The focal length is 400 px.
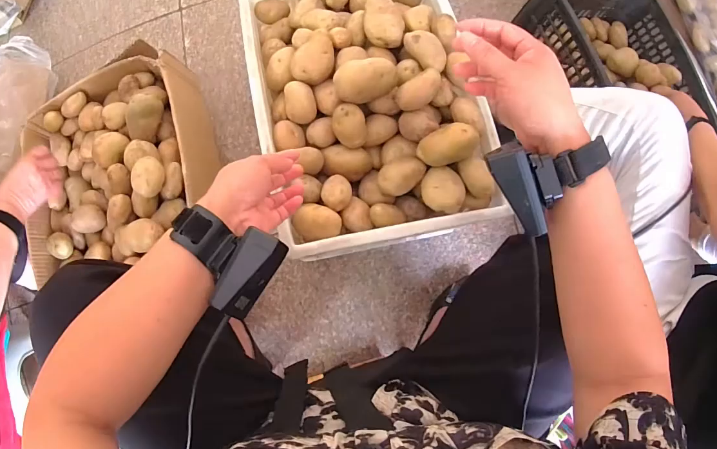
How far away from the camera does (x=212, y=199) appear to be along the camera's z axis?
31.0cm

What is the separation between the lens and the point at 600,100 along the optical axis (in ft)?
1.49

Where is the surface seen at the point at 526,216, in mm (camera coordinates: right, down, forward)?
(125, -9, 279)

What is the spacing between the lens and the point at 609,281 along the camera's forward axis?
25.7 centimetres

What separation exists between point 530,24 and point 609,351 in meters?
0.69

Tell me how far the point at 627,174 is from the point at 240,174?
44.8 centimetres

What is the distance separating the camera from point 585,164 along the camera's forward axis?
9.91 inches

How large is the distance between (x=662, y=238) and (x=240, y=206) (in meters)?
0.48

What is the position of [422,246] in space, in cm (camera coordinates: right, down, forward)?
(12.7, 4.2, 77.9)

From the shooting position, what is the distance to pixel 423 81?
19.19 inches

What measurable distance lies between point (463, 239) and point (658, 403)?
1.942ft

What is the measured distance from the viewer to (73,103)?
569 mm

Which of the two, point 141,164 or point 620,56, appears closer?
point 141,164

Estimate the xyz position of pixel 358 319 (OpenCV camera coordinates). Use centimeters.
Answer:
(0.1, 18.2, 75.3)

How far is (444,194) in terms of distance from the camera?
507 millimetres

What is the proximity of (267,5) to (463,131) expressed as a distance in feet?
1.33

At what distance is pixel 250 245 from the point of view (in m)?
0.29

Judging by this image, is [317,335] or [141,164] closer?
[141,164]

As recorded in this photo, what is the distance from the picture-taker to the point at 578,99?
483mm

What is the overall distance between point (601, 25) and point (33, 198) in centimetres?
119.0
